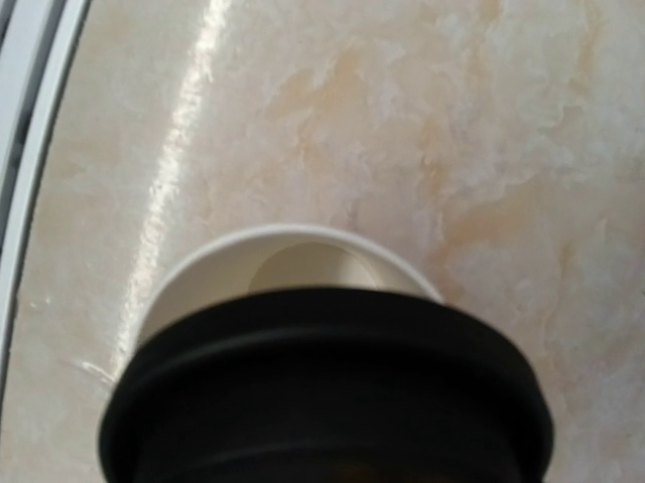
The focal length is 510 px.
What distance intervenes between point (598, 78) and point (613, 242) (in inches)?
3.03

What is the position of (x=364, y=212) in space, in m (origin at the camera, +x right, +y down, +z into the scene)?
(0.021, -0.013, 0.227)

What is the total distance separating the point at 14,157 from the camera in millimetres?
233

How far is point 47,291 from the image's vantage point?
23.7 cm

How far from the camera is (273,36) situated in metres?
0.223

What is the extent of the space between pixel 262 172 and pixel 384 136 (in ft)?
0.185

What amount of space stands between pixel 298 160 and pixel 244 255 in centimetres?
5.0

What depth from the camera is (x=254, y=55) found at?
0.224 metres

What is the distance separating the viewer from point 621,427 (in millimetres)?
229

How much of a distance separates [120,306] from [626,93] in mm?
262

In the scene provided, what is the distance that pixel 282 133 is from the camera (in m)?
0.226

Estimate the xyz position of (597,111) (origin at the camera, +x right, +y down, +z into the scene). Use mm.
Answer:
(130, -61, 218)

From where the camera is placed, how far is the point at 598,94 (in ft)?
0.713

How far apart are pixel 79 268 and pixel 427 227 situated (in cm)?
16.6

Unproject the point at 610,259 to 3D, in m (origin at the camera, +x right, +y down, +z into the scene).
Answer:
(0.138, 0.008, 0.223)

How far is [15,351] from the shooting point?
241 mm

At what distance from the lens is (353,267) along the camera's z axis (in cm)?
23.4

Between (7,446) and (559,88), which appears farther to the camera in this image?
(7,446)

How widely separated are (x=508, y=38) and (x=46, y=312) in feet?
0.846

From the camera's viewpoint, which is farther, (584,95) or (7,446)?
(7,446)
